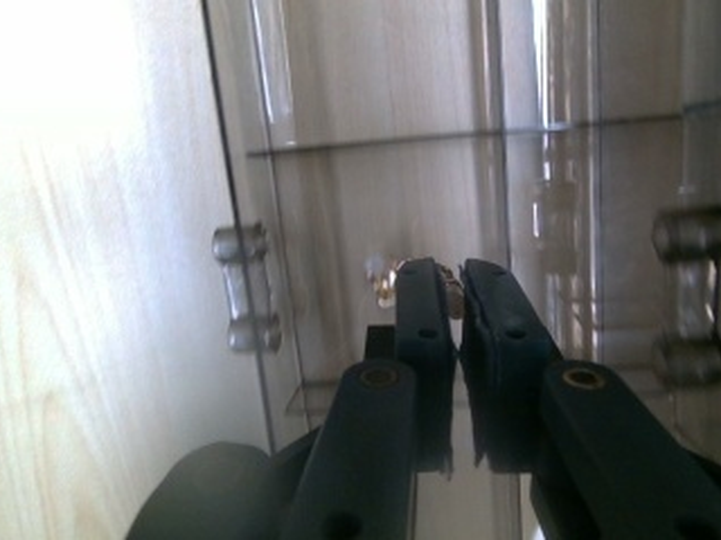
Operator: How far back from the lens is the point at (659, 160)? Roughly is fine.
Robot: 13 centimeters
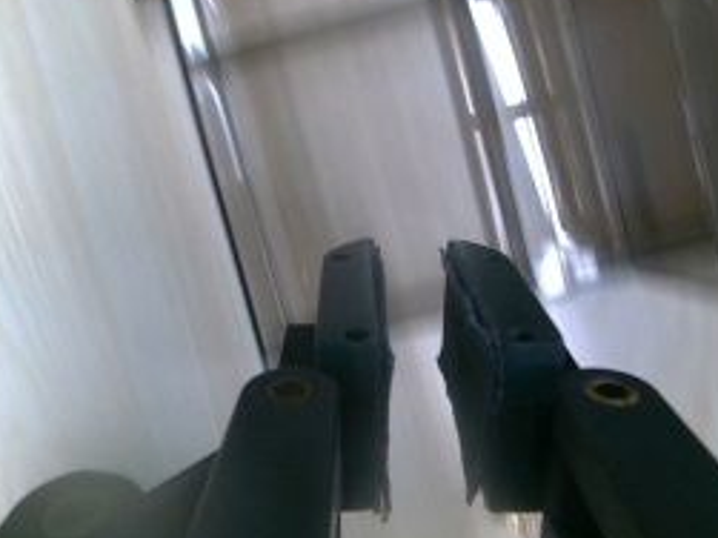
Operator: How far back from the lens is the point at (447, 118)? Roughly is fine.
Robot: 16 centimeters
